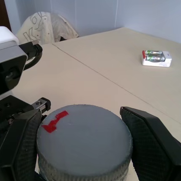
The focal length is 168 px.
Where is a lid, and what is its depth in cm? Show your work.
Pixel: (83, 139)
Edge pixels: (37, 146), (131, 146)
Size in the image = 131 - 37 = 94 px
Real size: about 4.4 cm
Depth = focal length * real size / size in the image = 168 * 4.4 / 94 = 7.9 cm
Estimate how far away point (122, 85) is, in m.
0.404
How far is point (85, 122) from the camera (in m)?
0.090
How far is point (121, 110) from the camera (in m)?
0.102
